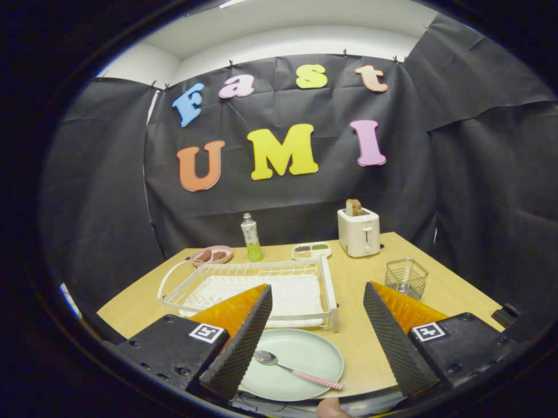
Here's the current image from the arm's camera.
Operator: If you stretched a string from pixel [419, 291] straight to pixel [209, 96], how long would it be? Report lengths in millimeters. Digits only.
Robot: 1425
Operator: How far from the camera would you say pixel [251, 281] is? Report lengths in millimeters. Digits only.
Robot: 531
Operator: So how much further back is pixel [209, 96] than pixel [419, 291], then? Report lengths in millimeters. Digits only.
Robot: 666
Operator: How far away does pixel [286, 316] sit from the point where this was shot? Report lengths in millimeters. Digits only.
Robot: 287
Operator: Camera distance of pixel [307, 269]? Report lengths in millimeters. Digits only.
Robot: 578
Operator: Where along the depth axis is pixel [437, 124], counting from the camera? Report lengths in millimeters. Digits only.
Robot: 649
